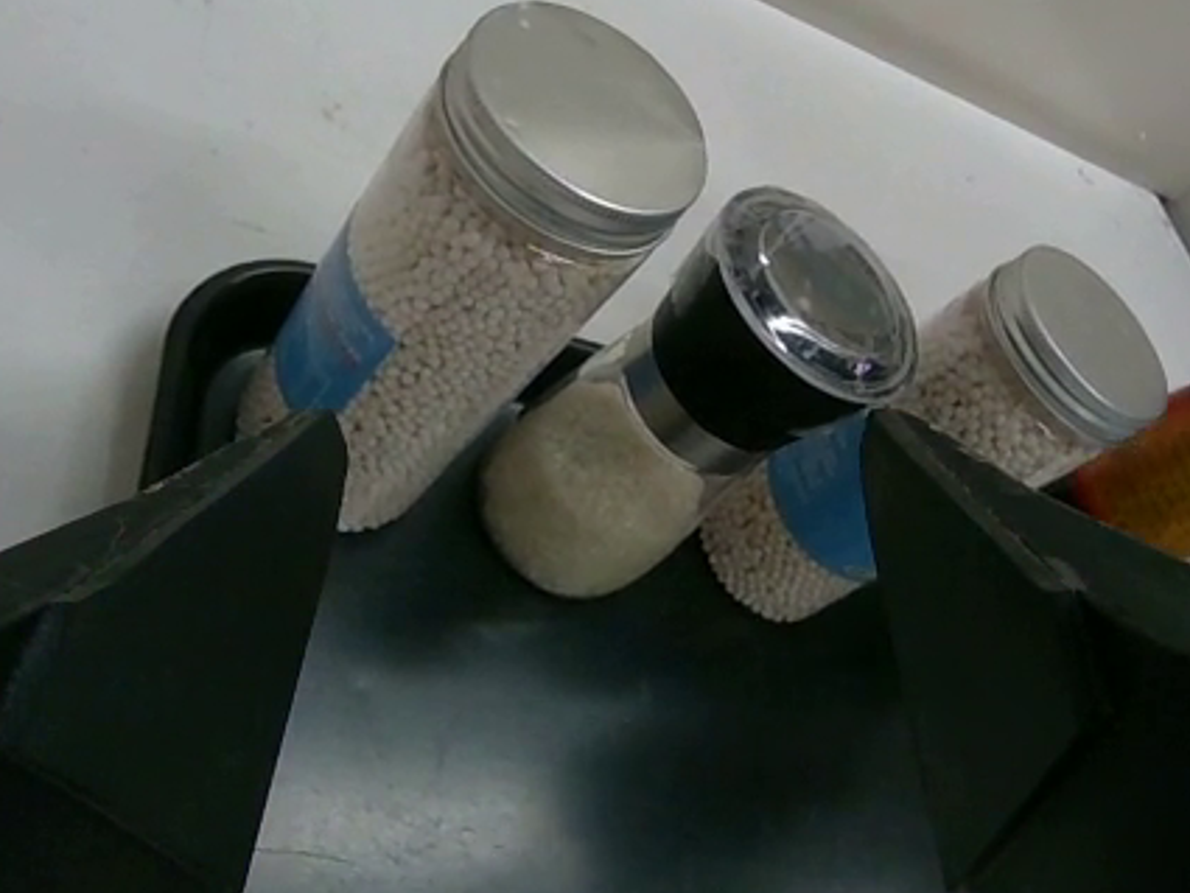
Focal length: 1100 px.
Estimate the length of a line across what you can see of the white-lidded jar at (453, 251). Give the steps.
True size ≈ 5.5 cm
Edges: (373, 178), (558, 348)
Size in pixels = √((558 − 373)² + (348 − 178)²) = 251 px
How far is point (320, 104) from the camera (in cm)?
39.3
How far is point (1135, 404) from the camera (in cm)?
28.7
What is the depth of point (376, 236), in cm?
23.5
